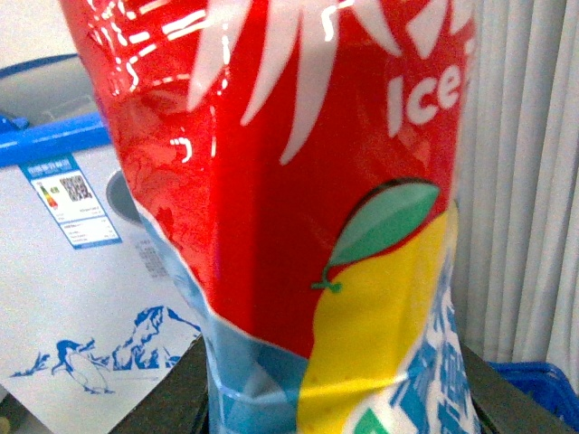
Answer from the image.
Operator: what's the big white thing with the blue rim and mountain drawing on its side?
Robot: It looks like a chest freezer.
Operator: I want to know how far the spot at 298,208 is from the camera. I need it in centimeters.
Robot: approx. 5.8 centimeters
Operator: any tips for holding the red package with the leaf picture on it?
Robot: Grip it gently but firmly so you don't tear the packaging or crush what's inside.
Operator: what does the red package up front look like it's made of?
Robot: thin glossy plastic film
Operator: Estimate the camera's range to the point at 348,253. I need it in centimeters.
Robot: approx. 6.1 centimeters
Operator: Kindly provide the distance between the spot at 298,208 and the point at 376,208. I need it in centimeters.
Robot: approx. 1.3 centimeters
Operator: What's the z-distance of the point at 551,195 from the camera? I need it in centimeters.
Robot: approx. 44.6 centimeters
